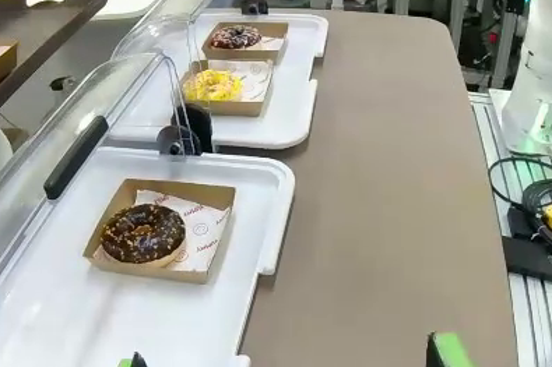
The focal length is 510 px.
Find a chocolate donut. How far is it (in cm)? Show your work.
Location: (143, 233)
Edge pixels: (99, 233), (185, 233)
Span in pixels = 185 - 99 = 86 px
Actual span ≈ 9.2 cm
Distance from the camera = focal length × actual span / span in pixels = 510 × 9.2 / 86 = 54.6 cm
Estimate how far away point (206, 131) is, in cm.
64.9
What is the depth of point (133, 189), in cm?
60.5
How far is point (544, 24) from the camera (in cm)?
77.0
